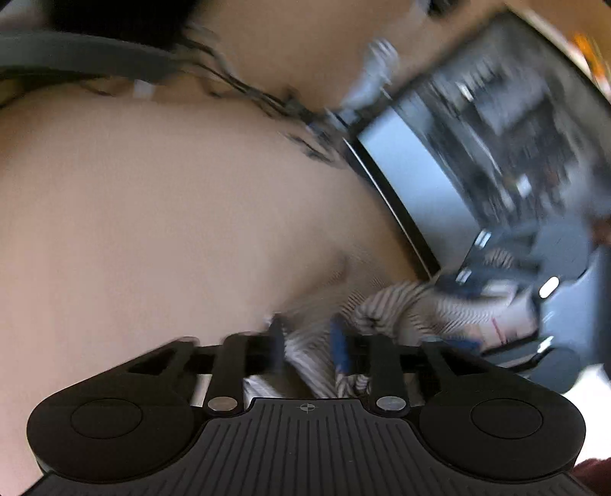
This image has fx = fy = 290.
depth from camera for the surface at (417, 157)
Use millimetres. 389 millimetres
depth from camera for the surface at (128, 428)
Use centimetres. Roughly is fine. 5 centimetres
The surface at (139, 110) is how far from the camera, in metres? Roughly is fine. 0.21 metres
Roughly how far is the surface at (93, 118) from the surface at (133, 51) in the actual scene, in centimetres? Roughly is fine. 14 centimetres
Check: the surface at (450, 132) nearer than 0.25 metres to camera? nope
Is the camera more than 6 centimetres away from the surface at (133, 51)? yep
